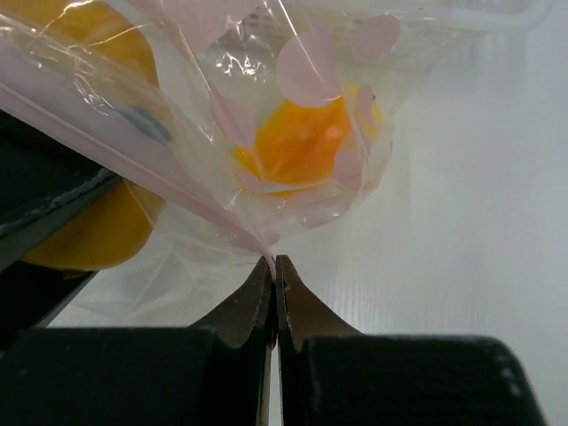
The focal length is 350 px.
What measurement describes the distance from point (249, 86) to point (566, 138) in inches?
11.98

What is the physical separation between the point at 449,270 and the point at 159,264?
23.4cm

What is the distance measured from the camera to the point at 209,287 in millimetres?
267

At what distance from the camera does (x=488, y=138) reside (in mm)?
319

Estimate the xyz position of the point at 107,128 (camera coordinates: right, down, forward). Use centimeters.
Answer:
(-4.8, -2.4, 9.5)

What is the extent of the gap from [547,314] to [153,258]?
0.325m

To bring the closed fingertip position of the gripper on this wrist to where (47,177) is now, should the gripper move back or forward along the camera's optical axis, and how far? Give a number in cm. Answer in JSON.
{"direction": "back", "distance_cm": 6.9}

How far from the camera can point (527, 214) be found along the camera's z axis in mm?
306

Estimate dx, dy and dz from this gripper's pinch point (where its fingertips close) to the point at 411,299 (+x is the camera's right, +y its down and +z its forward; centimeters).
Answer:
(10.6, 4.7, 12.9)

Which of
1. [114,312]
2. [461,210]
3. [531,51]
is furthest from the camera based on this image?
[531,51]

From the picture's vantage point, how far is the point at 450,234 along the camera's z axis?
294 mm

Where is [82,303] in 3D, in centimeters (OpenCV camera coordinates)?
(-15.0, 6.5, 25.7)

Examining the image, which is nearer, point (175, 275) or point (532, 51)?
point (175, 275)

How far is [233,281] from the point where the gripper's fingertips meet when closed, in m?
0.128

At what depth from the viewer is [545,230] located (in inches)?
11.98

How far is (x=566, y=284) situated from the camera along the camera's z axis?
0.968 ft

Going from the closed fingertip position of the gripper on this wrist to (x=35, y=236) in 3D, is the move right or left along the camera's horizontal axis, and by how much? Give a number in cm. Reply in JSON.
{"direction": "left", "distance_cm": 5.2}

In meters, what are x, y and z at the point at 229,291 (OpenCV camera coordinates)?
(-0.042, 0.058, 0.266)

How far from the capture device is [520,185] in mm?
312

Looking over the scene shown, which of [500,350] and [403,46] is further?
[403,46]

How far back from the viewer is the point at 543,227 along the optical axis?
305 millimetres

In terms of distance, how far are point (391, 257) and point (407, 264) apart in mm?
14

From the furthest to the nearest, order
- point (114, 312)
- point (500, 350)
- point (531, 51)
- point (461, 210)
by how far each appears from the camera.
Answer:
point (531, 51) → point (461, 210) → point (114, 312) → point (500, 350)

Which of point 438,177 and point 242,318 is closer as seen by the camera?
point 242,318

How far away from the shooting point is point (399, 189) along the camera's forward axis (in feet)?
0.977

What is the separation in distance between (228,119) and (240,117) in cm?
1.0

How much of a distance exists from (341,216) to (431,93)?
152mm
